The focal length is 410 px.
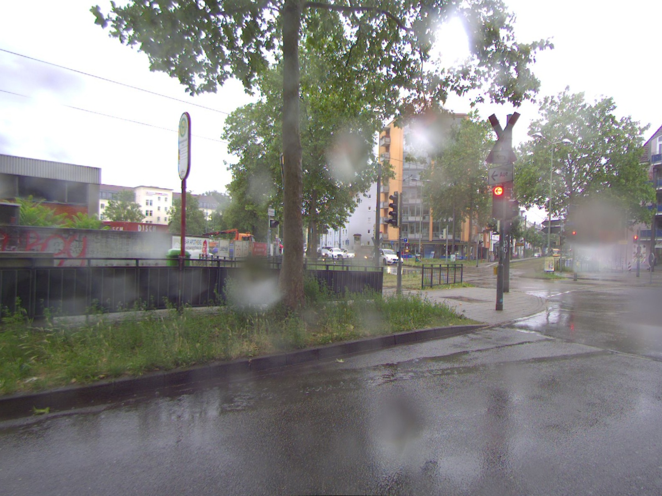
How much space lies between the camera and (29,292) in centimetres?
599

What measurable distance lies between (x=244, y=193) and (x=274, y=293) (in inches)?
1022

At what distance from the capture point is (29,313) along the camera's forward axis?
597 centimetres

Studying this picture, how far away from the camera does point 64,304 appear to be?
6.29m

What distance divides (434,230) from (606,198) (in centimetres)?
3404

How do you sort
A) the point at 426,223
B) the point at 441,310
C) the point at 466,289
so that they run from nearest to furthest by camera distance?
the point at 441,310
the point at 466,289
the point at 426,223

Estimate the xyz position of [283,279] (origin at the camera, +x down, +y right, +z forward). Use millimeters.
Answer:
(521, -809, 7002)

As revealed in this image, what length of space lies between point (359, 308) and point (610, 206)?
32.3 m

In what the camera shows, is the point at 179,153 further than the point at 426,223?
No

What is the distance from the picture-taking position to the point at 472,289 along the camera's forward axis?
49.5 ft

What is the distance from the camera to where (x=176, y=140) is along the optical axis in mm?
7525

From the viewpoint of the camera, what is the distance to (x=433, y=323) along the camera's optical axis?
7693mm

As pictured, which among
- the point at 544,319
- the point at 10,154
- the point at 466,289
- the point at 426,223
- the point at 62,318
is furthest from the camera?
the point at 426,223

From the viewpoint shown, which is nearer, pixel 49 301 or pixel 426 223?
pixel 49 301

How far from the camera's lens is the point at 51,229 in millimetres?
15129

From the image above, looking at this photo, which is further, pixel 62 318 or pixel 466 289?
pixel 466 289

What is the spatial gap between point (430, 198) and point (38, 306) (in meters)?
54.0

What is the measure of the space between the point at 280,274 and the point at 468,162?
654cm

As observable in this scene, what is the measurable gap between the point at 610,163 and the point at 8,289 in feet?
141

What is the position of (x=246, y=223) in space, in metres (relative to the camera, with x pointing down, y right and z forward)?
(-3.18, -11.28, 55.35)

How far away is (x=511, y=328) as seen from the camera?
767cm

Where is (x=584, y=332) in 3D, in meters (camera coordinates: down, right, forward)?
(1.48, 4.66, 7.32)

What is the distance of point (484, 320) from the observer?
842cm
